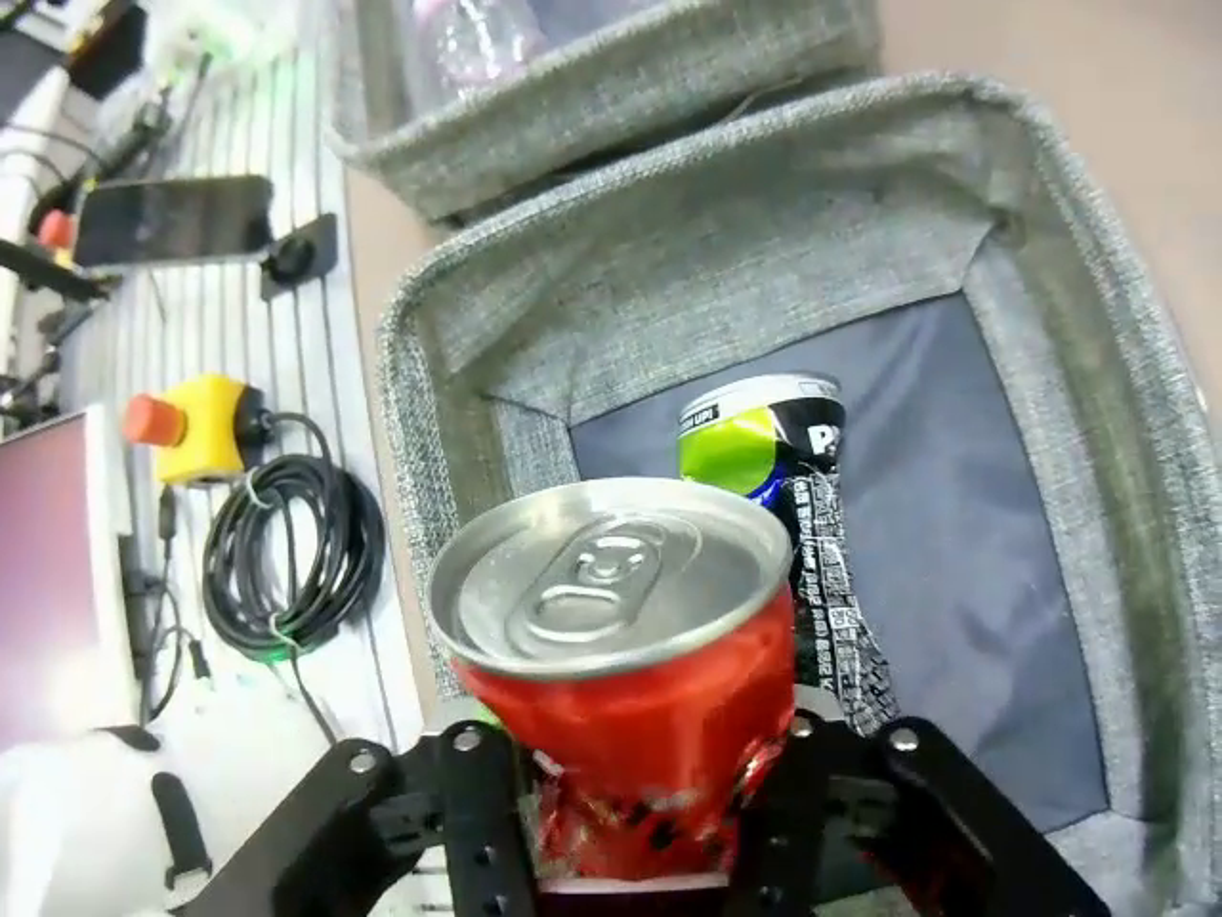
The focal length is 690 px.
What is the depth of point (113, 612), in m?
0.474
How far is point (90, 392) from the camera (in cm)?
60.3
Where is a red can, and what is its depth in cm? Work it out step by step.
Pixel: (613, 612)
Endpoints: (464, 681), (792, 675)
Span in pixels = √((792 − 464)² + (681 − 675)²) = 328 px
True span ≈ 5.2 cm
Depth = focal length × true span ÷ span in pixels = 690 × 5.2 ÷ 328 = 10.9 cm
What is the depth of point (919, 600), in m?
0.217
